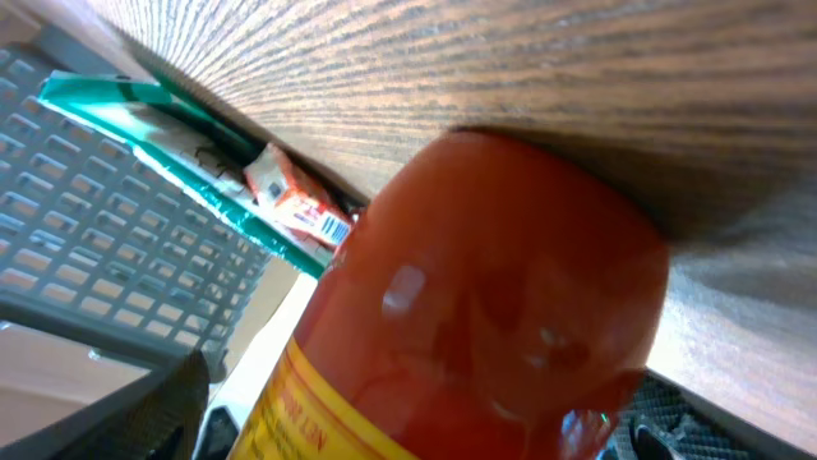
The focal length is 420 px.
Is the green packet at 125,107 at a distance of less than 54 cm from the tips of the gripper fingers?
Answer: yep
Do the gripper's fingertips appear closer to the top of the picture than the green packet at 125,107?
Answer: nope
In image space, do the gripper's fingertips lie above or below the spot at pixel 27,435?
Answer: above
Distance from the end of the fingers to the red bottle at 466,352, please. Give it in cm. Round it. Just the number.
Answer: 4
